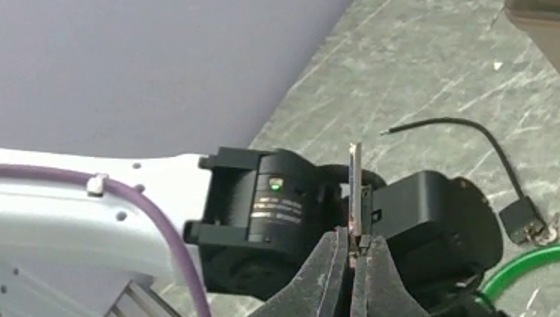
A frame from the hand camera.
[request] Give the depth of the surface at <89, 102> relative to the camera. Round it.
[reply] 85 cm
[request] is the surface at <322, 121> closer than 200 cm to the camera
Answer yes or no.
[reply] yes
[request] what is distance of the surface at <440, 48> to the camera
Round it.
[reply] 79 cm
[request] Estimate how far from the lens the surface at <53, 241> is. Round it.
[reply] 37 cm
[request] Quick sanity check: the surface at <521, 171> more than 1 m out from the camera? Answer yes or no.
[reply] no
